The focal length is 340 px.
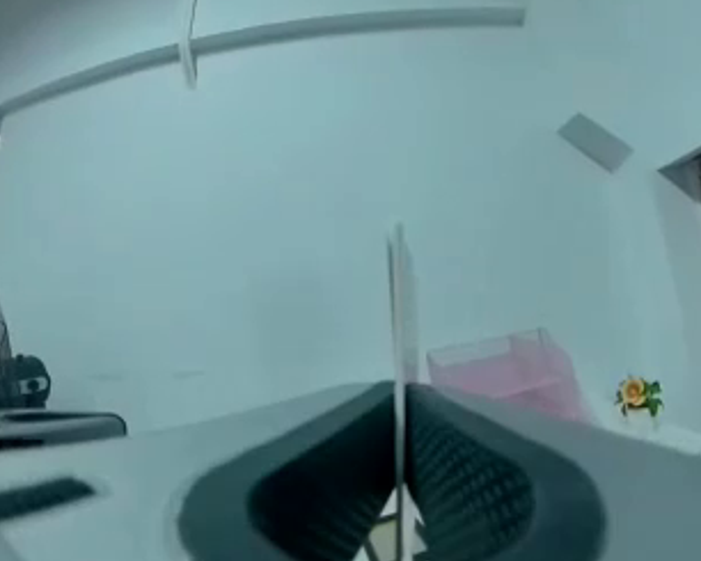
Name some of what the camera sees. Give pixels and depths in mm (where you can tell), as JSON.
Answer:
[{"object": "notebook", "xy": [399, 319]}, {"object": "organizer", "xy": [500, 372], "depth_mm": 835}]

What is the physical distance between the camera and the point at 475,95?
0.96m

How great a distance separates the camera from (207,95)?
1054 millimetres

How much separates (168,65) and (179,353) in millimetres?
1000

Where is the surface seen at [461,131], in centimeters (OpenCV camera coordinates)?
(33.3, -45.4, 95.2)

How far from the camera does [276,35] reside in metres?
1.03

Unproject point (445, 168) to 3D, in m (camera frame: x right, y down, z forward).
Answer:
(0.275, -0.328, 0.950)

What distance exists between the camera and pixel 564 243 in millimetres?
895

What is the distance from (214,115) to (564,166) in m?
1.15

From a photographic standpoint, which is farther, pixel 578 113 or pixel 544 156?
pixel 544 156

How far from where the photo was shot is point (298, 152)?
39.45 inches

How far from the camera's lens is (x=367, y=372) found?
937 millimetres

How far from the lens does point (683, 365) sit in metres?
0.70

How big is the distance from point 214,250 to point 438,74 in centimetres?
89.7

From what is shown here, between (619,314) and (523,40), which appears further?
(523,40)

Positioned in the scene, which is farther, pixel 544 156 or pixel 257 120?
pixel 257 120

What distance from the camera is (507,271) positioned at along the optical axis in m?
0.91

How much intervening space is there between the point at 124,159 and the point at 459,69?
1179 mm
